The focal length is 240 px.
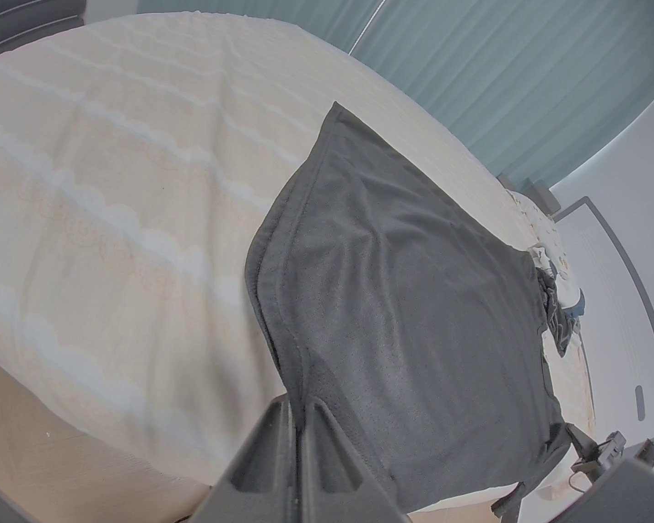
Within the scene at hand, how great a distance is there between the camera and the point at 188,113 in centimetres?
17.6

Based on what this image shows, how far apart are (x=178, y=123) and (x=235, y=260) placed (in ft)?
0.463

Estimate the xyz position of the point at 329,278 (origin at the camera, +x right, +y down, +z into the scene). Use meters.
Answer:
(0.002, 0.012, 0.164)

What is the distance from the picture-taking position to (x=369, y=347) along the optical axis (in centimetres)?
15.3

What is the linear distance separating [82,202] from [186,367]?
11.5cm

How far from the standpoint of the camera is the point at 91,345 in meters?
0.072

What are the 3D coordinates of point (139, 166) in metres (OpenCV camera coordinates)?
(-0.124, -0.068, 0.126)

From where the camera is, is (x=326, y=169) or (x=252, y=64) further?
(x=252, y=64)

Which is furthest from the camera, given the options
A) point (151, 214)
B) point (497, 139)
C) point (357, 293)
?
point (497, 139)

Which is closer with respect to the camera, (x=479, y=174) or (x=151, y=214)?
(x=151, y=214)

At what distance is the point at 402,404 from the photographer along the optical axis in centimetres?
14.7

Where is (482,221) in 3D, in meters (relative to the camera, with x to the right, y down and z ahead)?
(0.362, -0.096, 0.506)

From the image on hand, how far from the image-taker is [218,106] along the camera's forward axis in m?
0.200

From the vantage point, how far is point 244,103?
0.760 feet

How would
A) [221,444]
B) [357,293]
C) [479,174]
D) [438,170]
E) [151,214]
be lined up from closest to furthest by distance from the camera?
1. [221,444]
2. [151,214]
3. [357,293]
4. [438,170]
5. [479,174]

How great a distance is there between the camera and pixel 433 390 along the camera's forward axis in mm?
170

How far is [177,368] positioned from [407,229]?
0.238 m

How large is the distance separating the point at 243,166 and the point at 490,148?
1894mm

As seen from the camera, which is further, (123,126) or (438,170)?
(438,170)

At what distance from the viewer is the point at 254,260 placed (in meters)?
0.140

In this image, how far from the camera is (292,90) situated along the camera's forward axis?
31.7 centimetres

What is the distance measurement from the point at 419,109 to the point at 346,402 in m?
1.231

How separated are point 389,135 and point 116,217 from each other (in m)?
0.460
